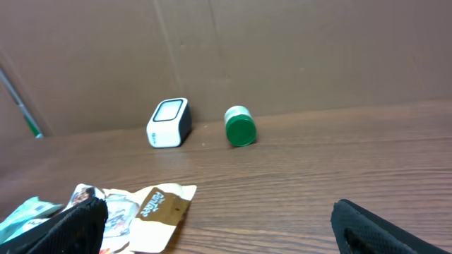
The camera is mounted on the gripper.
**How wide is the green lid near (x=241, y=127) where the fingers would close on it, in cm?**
6.2

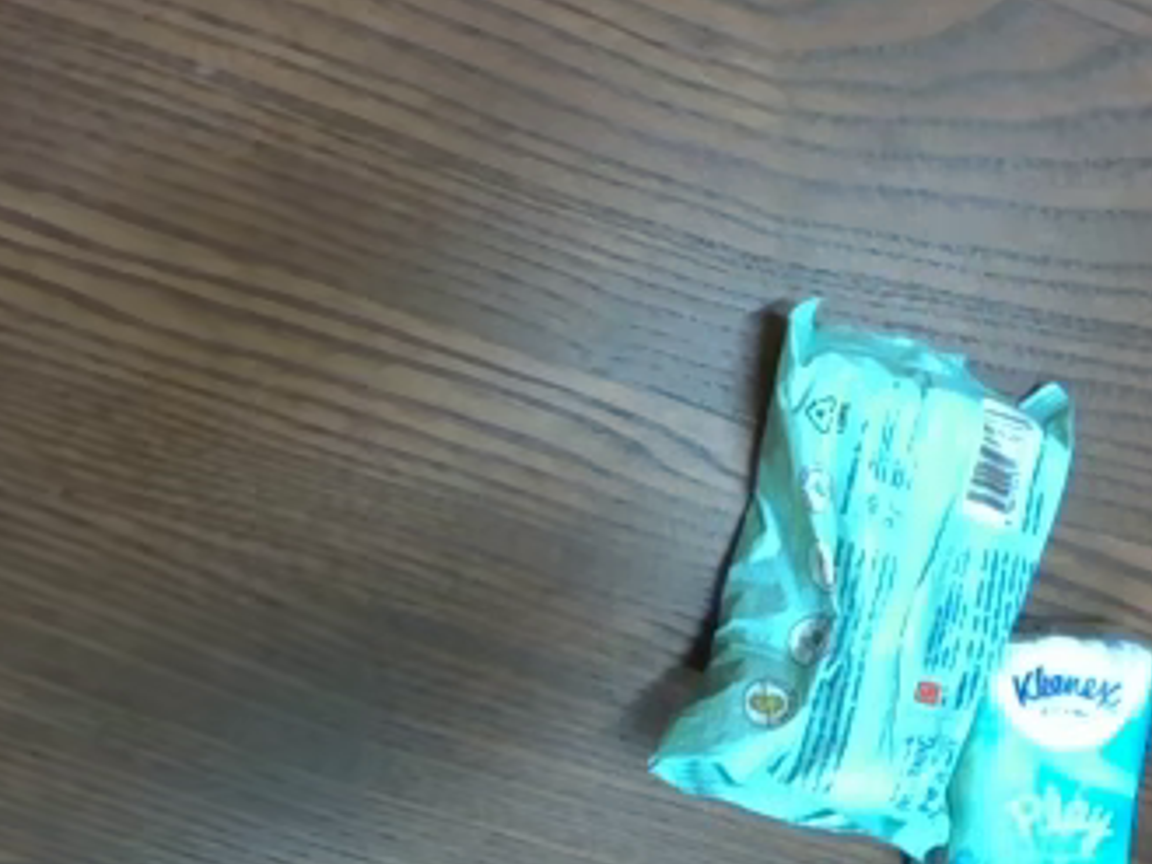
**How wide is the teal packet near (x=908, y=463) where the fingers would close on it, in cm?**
6.8

